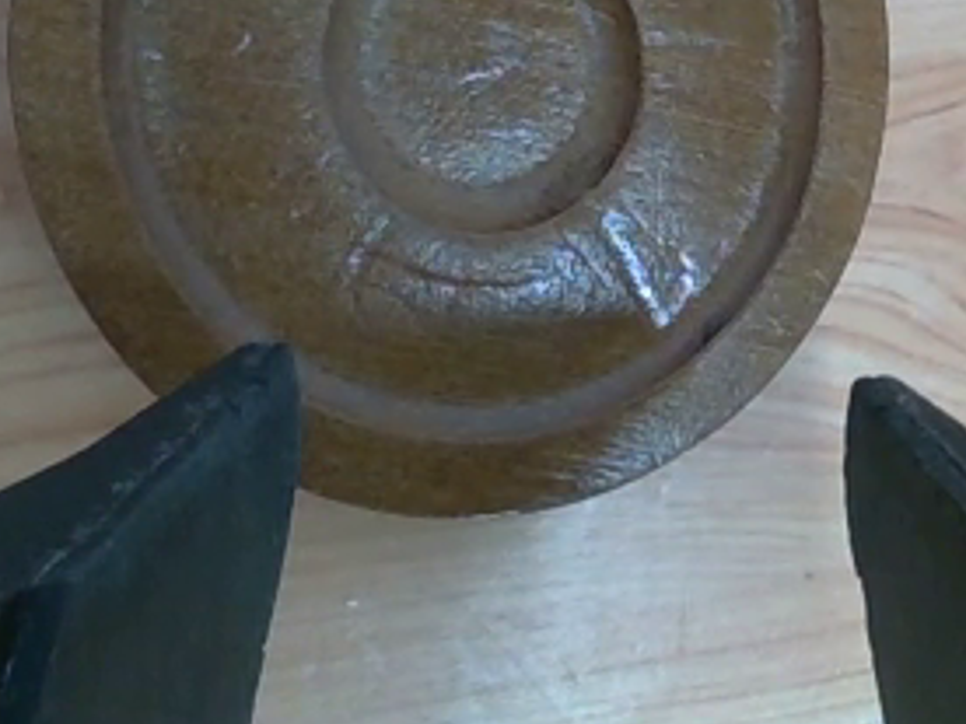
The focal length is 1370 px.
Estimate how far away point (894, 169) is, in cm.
19.8
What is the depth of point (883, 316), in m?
0.20
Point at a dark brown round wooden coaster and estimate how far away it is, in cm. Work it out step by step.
Position in the image: (449, 29)
Endpoints: (12, 57), (883, 57)
Span in pixels = 883 - 12 = 871 px
True span ≈ 11.0 cm
Distance = focal length × true span / span in pixels = 1370 × 11.0 / 871 = 17.3 cm
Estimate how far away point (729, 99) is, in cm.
17.8
